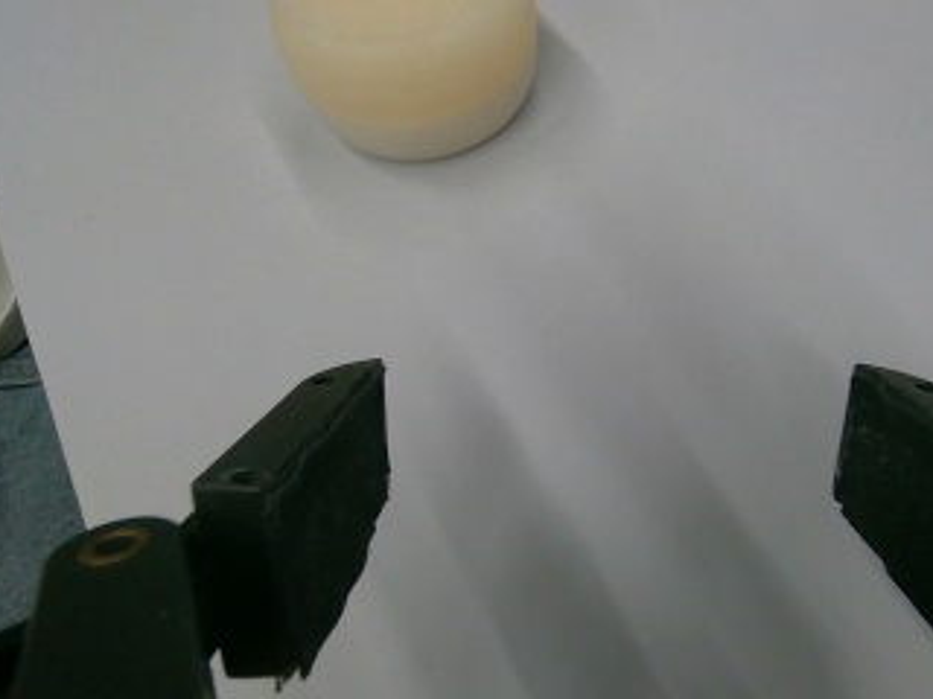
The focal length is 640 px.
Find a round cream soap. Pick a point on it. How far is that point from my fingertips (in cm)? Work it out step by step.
Where the fingertips would meet: at (600, 386), depth ≈ 11.2 cm
Round cream soap: at (412, 68), depth ≈ 14.2 cm
Forward = object depth − fingertip depth = 14.2 − 11.2 = 3.0 cm
Right of the fingertips ≈ -4.0 cm
Down from the fingertips ≈ -7.0 cm
Distance = √(forward² + right² + down²) = √(3.0² + (-4.0)² + (-7.0)²) = 8.6 cm
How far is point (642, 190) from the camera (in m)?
0.160
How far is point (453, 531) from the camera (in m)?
0.128
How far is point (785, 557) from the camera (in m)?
0.122
